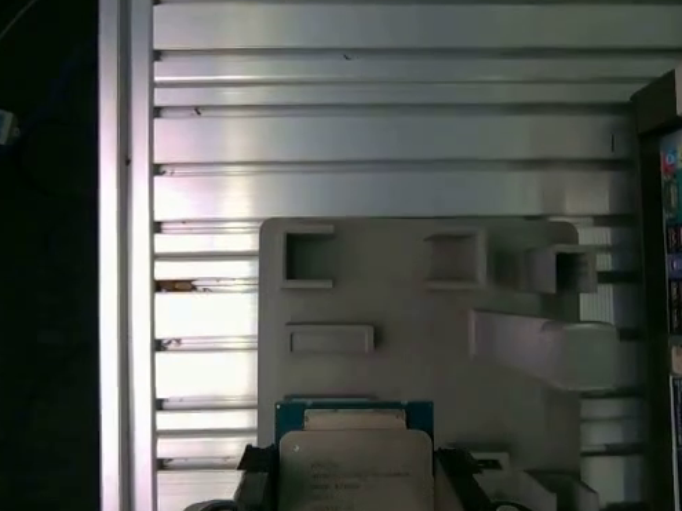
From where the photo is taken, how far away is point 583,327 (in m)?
0.23

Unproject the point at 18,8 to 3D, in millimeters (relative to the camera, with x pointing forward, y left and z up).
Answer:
(1173, 712, 544)

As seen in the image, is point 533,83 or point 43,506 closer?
point 533,83

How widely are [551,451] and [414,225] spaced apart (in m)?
0.18

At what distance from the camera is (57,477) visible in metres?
1.13

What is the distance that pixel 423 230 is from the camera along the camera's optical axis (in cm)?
36.9

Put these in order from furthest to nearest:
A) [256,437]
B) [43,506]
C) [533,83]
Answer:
[43,506] > [533,83] > [256,437]

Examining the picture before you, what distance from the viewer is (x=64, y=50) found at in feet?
3.85

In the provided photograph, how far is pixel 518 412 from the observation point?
0.37 m

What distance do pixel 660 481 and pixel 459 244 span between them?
0.677 ft

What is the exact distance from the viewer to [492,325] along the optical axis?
1.082 feet

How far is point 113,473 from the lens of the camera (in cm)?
35.2

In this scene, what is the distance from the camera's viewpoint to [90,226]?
45.54 inches

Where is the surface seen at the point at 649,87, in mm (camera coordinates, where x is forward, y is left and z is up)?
(358, -200, 109)

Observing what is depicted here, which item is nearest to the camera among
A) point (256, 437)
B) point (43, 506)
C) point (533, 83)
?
point (256, 437)

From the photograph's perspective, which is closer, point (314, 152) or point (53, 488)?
point (314, 152)

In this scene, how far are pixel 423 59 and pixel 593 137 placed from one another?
131mm

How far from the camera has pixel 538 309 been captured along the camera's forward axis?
374 millimetres

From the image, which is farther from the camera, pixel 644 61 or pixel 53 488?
pixel 53 488

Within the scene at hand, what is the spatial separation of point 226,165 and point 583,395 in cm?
29.2

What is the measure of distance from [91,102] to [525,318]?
3.807ft

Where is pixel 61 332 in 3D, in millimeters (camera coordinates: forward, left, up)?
(1140, 599, -165)

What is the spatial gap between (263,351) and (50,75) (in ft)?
3.61
